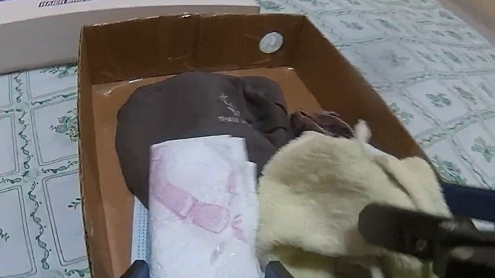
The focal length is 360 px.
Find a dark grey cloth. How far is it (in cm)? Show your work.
Location: (182, 106)
Opposite edges: (117, 152), (285, 106)
Size in the image = sqrt((285 - 117)**2 + (152 - 106)**2) = 174 px
Real size ~ 12.8 cm
Depth = focal length * real size / size in the image = 360 * 12.8 / 174 = 26.5 cm
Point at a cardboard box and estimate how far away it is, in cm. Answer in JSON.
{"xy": [20, 15], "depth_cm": 28.6}
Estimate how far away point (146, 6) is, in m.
0.310
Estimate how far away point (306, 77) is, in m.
0.339
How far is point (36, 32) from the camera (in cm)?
29.5
